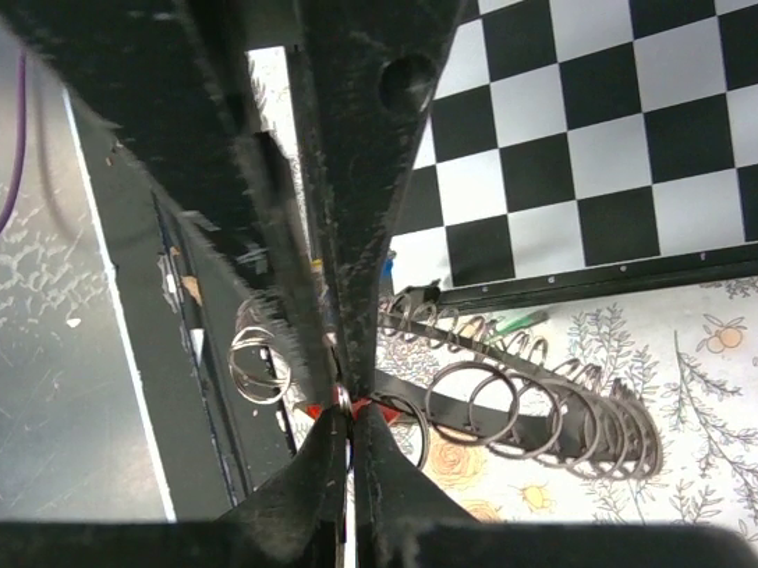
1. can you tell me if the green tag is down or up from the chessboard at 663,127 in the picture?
down
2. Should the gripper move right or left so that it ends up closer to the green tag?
right
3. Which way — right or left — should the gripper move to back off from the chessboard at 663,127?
left
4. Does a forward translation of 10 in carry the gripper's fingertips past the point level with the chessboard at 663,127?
yes
